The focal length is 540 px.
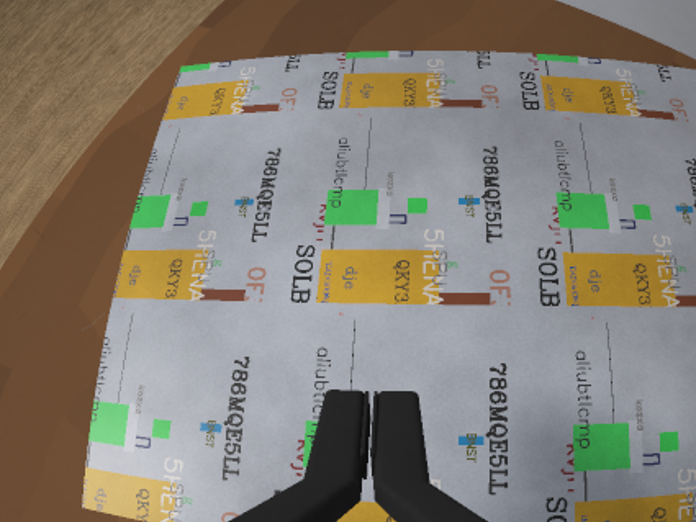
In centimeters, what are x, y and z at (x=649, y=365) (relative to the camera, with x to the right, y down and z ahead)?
(10.5, 3.6, 16.4)

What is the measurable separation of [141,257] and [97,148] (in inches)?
2.91

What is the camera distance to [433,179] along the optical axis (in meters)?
0.207

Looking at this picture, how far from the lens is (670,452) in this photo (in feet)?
0.493

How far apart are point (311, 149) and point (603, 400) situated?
150 millimetres

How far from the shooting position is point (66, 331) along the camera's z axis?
0.671ft

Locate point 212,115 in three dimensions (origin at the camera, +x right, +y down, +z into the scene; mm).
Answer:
(-64, -67, 239)

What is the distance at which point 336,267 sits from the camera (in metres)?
0.197

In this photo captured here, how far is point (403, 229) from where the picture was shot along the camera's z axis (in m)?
0.200

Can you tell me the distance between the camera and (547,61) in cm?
22.6

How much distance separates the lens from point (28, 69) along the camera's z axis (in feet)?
4.703

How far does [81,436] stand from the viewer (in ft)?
0.606

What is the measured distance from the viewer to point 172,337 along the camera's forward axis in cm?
19.6

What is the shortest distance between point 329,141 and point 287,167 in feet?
0.069

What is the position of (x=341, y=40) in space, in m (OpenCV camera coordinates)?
(-0.005, -0.108, 0.249)
